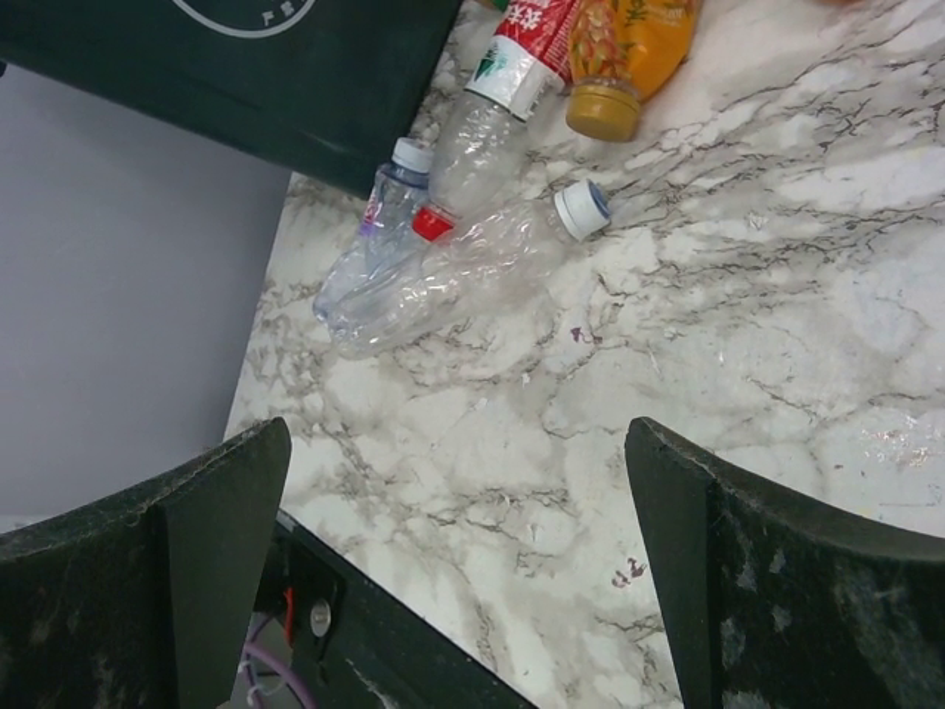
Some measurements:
In this photo, the way the red cap near (431, 222) must go, left or right, to reach the gold cap near (601, 111) is right.
Since the small orange bottle won't move, the red cap near (431, 222) must go to the right in the image to meet it.
Sliding the red cap near (431, 222) over to the small orange bottle would move it in the image in this vertical direction: up.
The way the red cap near (431, 222) must go, vertically in the frame, to land at the gold cap near (601, 111) is up.
